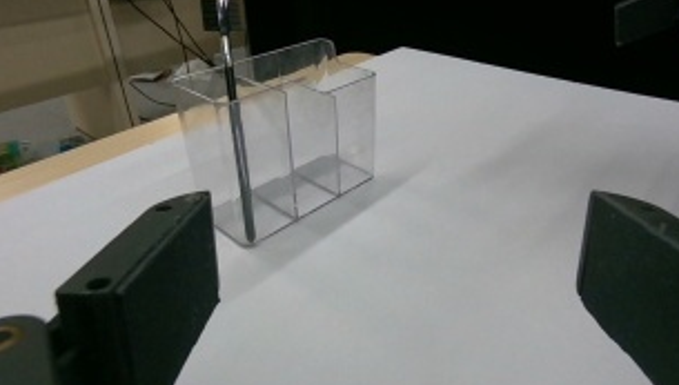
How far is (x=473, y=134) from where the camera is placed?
17.90 inches

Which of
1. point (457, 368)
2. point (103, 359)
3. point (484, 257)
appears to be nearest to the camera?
point (103, 359)

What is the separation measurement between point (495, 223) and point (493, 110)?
0.22m

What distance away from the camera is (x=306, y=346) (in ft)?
0.80

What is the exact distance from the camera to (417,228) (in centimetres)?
32.7

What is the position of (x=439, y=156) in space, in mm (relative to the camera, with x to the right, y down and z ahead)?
(87, -31, 414)

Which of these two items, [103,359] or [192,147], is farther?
[192,147]

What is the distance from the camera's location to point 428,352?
0.778 ft

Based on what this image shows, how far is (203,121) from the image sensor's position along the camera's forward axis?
278 mm

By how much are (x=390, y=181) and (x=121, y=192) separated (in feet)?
0.68

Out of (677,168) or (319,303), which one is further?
(677,168)

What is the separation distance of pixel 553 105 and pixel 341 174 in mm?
295

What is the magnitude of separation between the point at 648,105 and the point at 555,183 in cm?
23.7

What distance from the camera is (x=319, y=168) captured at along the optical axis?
33.2cm

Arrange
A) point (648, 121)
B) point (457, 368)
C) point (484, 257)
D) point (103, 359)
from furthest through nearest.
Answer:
1. point (648, 121)
2. point (484, 257)
3. point (457, 368)
4. point (103, 359)

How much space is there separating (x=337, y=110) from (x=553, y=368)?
0.20 meters

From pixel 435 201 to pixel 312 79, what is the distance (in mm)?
133

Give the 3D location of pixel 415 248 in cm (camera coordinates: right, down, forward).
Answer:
(4.9, 3.6, 30.8)

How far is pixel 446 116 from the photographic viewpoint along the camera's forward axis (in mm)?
492

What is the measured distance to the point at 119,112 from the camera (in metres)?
1.48

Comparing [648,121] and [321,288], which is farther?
[648,121]

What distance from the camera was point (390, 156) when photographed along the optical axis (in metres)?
0.42

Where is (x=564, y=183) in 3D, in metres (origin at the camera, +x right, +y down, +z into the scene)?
(0.178, -0.007, 0.373)
